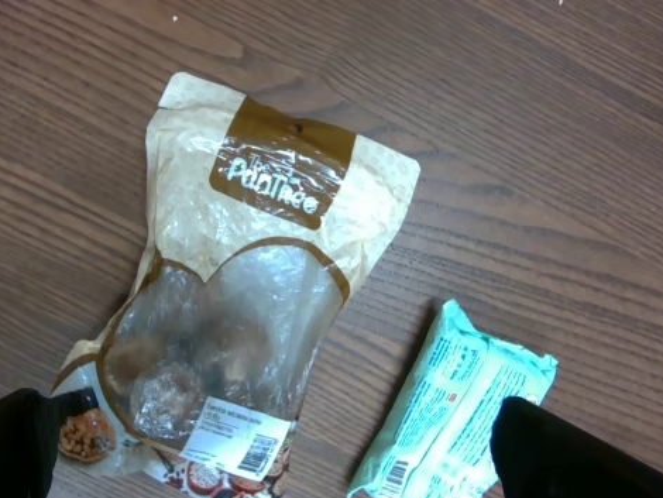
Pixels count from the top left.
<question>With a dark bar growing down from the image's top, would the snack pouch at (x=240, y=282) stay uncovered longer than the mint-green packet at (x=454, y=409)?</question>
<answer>no</answer>
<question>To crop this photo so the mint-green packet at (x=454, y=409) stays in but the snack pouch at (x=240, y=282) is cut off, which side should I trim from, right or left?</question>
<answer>left</answer>
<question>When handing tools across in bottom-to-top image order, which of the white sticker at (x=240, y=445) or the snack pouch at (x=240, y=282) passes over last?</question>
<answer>the snack pouch</answer>
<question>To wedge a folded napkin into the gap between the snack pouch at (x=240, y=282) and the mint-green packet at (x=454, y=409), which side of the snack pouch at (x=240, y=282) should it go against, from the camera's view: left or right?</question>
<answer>right</answer>
